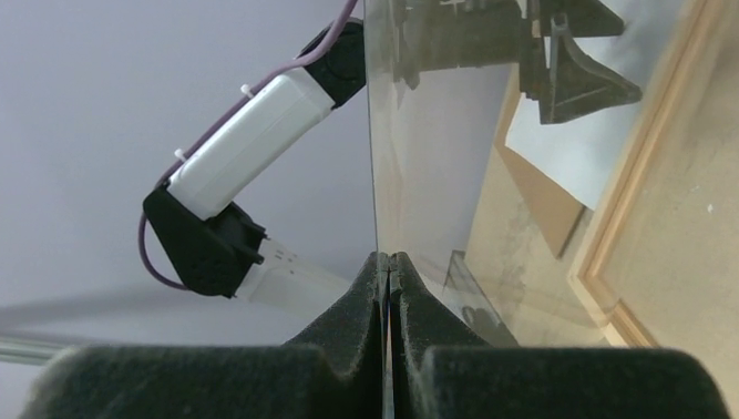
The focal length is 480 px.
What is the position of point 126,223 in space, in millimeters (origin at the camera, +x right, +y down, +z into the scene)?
(-413, 24, 839)

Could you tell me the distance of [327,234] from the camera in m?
0.86

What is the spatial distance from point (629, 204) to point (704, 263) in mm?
98

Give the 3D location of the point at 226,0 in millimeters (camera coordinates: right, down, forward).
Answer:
(-218, -320, 748)

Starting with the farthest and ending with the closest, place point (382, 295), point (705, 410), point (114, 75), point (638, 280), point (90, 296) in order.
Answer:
point (90, 296) → point (114, 75) → point (638, 280) → point (382, 295) → point (705, 410)

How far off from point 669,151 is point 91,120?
80.9 centimetres

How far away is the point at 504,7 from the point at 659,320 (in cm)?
27.4

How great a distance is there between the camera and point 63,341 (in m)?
0.90

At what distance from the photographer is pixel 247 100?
455 mm

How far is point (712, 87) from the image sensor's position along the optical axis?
1.099 ft

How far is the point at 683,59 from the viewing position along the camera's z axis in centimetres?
36.1

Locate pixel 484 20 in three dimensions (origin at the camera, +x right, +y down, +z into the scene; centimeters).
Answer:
(9.6, -15.6, 39.3)

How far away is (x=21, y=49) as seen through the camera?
0.76m

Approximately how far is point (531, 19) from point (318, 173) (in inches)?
19.69

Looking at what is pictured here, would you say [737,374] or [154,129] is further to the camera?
[154,129]

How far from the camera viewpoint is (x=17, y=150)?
2.612 ft

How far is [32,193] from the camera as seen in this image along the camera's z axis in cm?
81.7

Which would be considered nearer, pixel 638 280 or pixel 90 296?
pixel 638 280

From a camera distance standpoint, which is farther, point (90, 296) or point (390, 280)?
point (90, 296)

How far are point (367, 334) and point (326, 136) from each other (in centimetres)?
74.1

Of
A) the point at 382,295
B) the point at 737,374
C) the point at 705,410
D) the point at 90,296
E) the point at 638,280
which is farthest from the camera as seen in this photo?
the point at 90,296

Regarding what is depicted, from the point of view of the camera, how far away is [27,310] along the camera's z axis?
873 millimetres

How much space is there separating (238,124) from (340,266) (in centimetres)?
47.8
